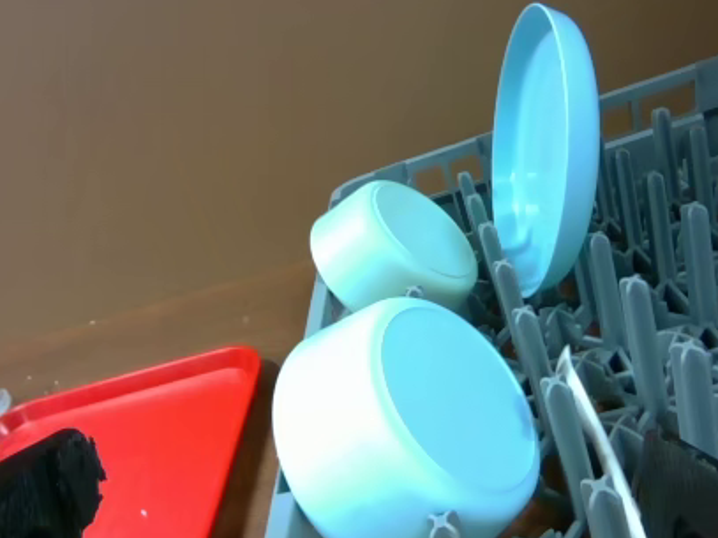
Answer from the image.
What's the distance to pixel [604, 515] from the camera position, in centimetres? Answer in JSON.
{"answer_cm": 19.0}
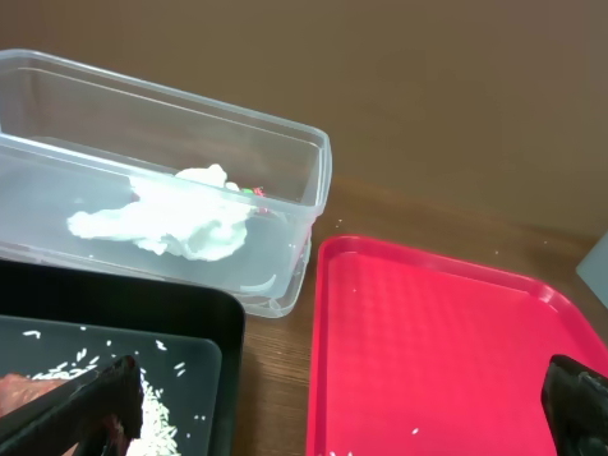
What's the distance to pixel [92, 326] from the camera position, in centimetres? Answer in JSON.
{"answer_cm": 29.5}
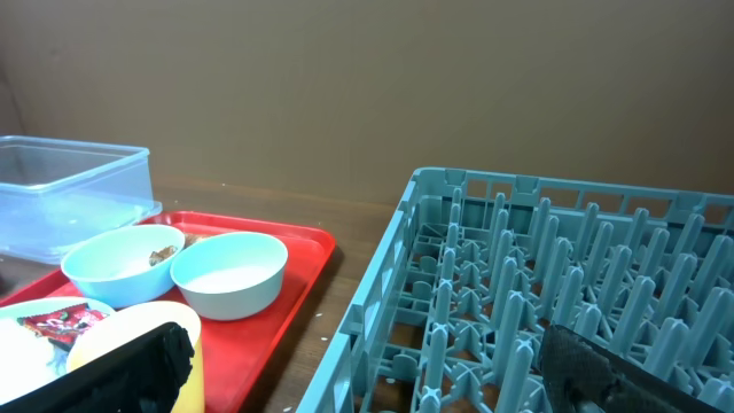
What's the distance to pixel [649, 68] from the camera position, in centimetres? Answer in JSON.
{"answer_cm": 46.9}
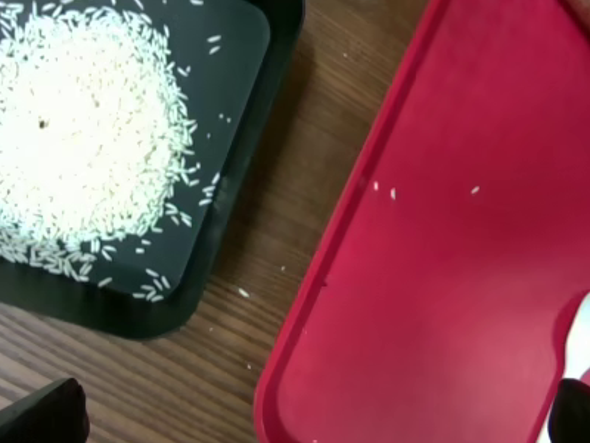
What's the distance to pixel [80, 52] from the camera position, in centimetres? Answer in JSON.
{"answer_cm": 24.1}
